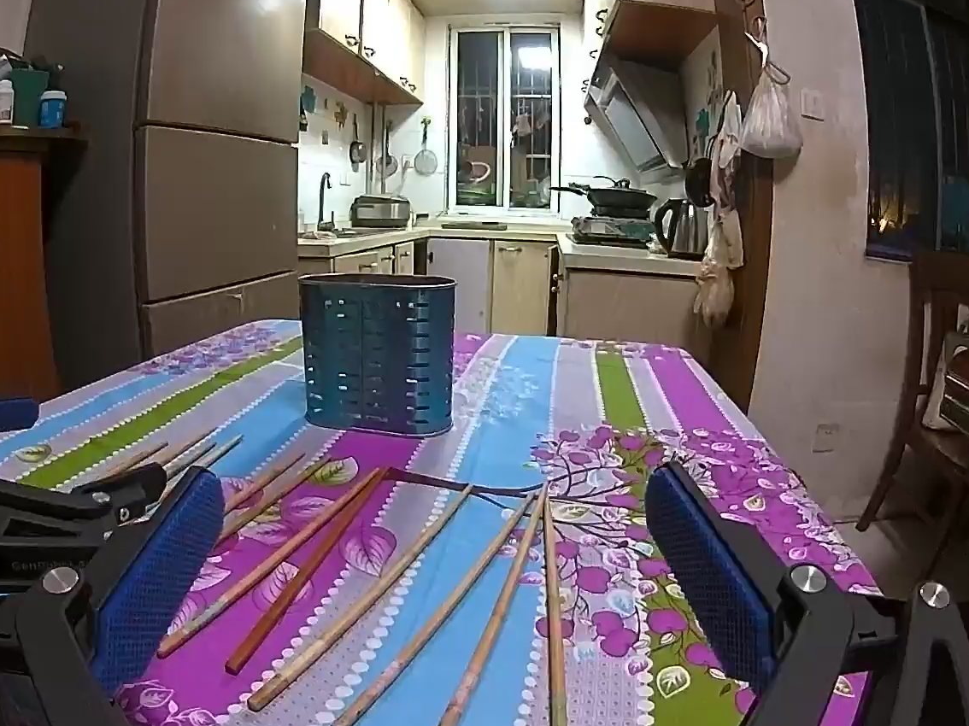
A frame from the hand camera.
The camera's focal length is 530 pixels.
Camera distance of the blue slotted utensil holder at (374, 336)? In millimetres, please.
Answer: Estimated at 464 millimetres.
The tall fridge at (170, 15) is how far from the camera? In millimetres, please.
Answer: 826 millimetres from the camera.
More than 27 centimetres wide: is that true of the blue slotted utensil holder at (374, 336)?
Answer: no
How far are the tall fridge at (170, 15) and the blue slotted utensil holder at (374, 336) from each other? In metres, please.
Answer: Best guess: 0.848 metres.
